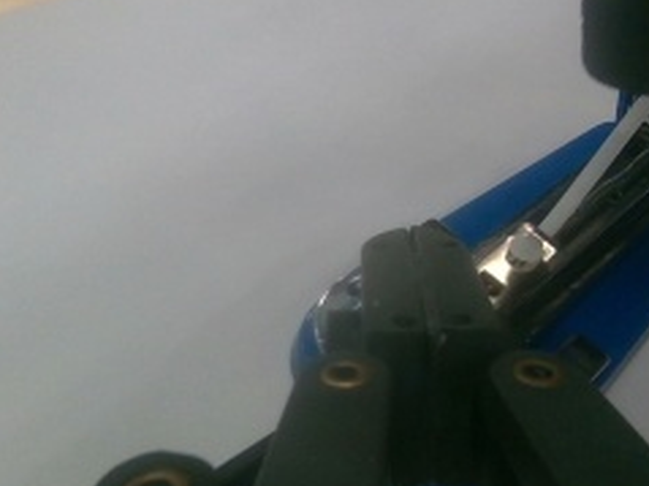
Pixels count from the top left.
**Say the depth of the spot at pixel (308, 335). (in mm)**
The spot at pixel (308, 335) has a depth from the camera of 130 millimetres.

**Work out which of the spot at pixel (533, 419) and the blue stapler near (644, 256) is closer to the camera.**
In this photo, of the spot at pixel (533, 419) and the blue stapler near (644, 256), the one closer to the camera is the spot at pixel (533, 419).

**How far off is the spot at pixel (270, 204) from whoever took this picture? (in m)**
From where the picture was taken, the spot at pixel (270, 204) is about 0.170 metres away.

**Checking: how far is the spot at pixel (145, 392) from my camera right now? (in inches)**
Relative to the camera, the spot at pixel (145, 392) sits at a depth of 5.2 inches.

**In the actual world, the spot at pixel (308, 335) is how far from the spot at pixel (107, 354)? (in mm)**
A string stretched from the spot at pixel (308, 335) to the spot at pixel (107, 354) would measure 48 millimetres.

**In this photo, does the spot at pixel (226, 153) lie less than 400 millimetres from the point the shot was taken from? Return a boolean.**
true

